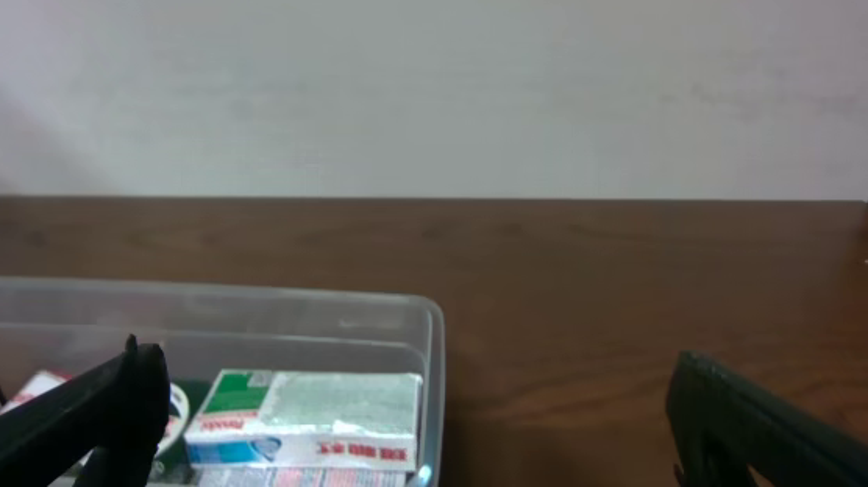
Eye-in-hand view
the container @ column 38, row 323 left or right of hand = Left
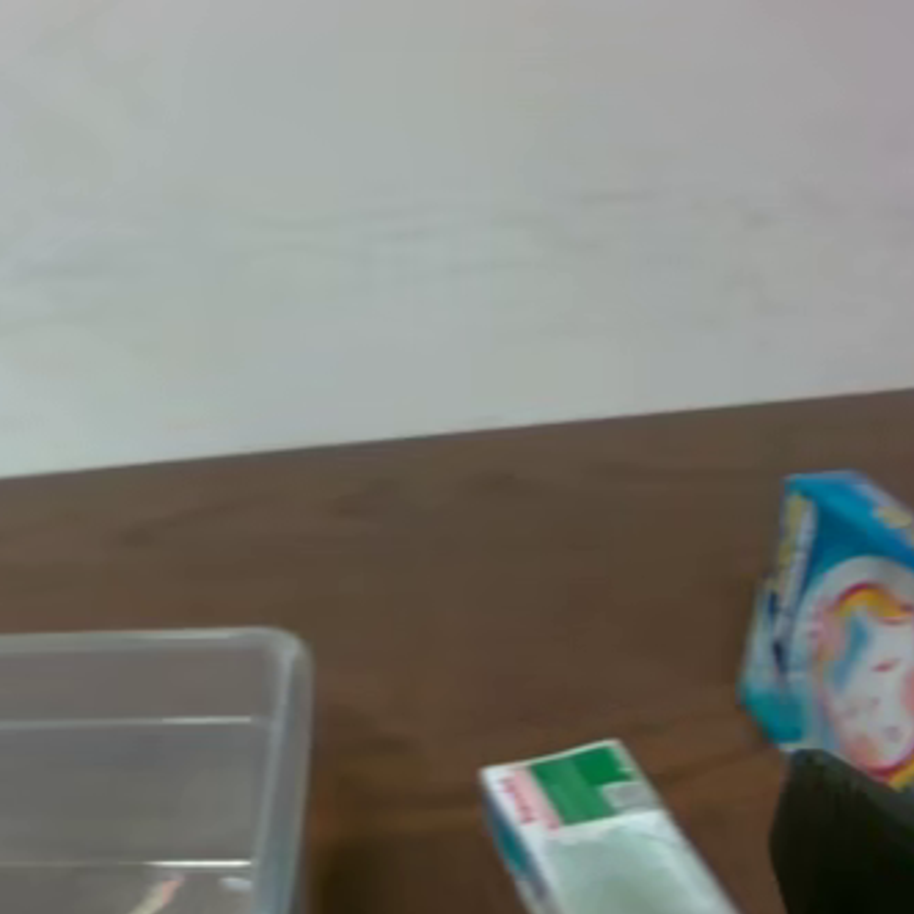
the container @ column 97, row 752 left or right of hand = Left
